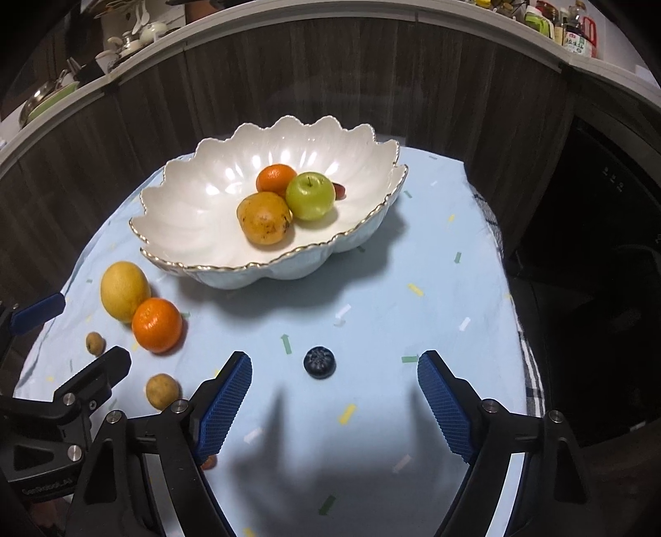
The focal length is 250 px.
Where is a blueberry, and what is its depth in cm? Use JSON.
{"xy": [319, 362], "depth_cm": 16.0}
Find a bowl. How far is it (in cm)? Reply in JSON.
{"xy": [174, 207], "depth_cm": 24.7}
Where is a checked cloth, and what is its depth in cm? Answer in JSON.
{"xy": [533, 372], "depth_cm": 15.3}
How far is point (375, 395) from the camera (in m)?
0.15
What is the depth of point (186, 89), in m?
0.47
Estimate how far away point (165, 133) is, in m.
0.59
